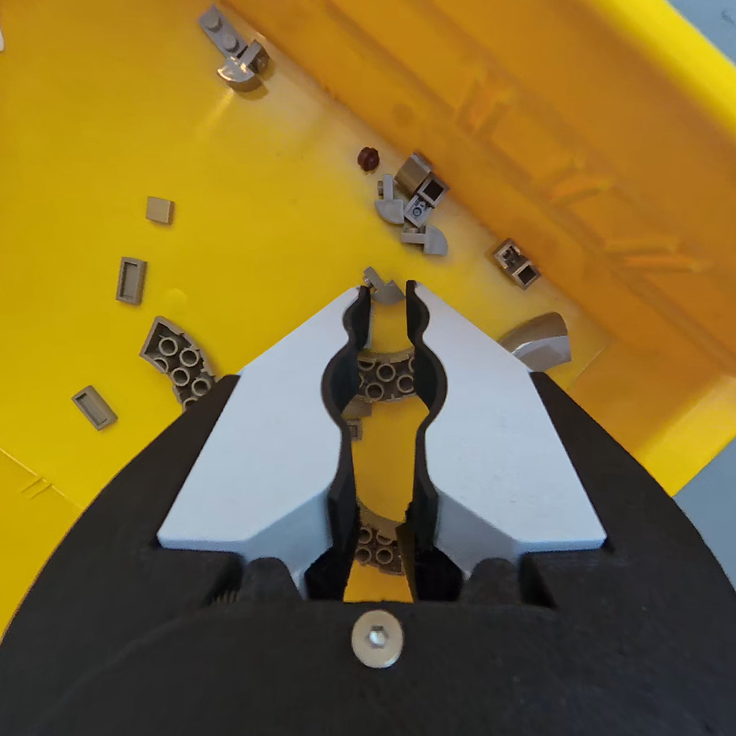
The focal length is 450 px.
the spot at pixel x=59, y=393 z distance from camera = 0.176 m
distance between the spot at pixel x=474, y=109 and the spot at pixel x=82, y=226 = 0.142 m
distance the spot at pixel x=301, y=477 to the spot at pixel x=194, y=436 = 0.023 m
further back: the spot at pixel x=194, y=436 or the spot at pixel x=615, y=384 = the spot at pixel x=615, y=384
distance the spot at pixel x=452, y=537 to the spot at pixel x=615, y=384 = 0.097 m
depth of the spot at pixel x=82, y=226 = 0.159 m
depth at the spot at pixel x=452, y=537 = 0.073 m
